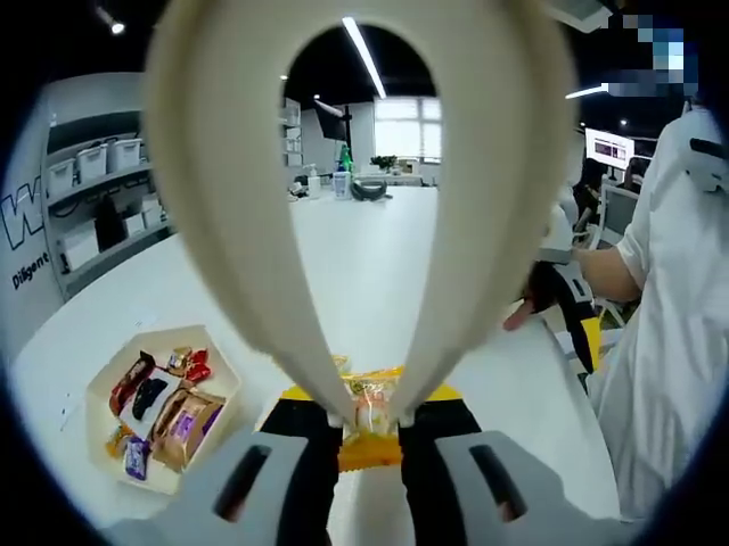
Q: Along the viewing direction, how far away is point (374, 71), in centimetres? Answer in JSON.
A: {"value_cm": 285.1}
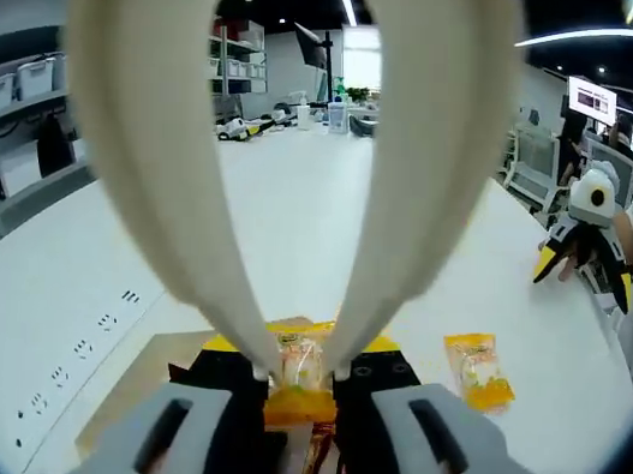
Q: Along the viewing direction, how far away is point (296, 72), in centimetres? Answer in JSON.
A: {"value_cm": 363.9}
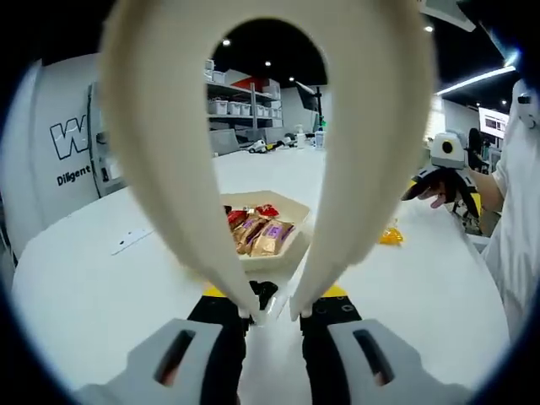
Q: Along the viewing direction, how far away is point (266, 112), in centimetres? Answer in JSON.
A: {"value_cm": 366.6}
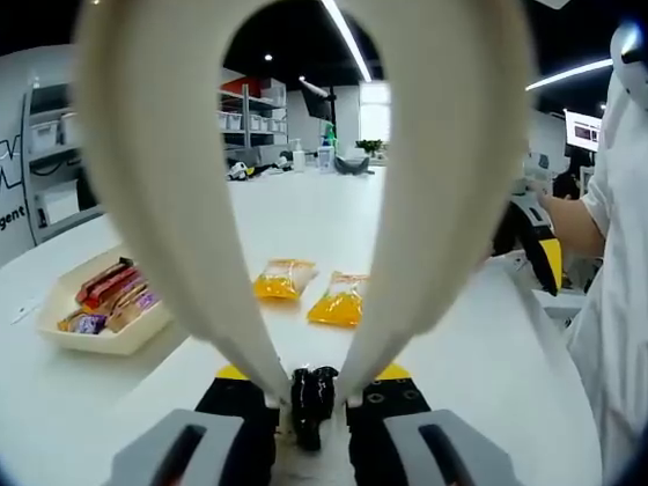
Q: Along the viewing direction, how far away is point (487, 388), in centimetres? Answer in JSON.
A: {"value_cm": 10.5}
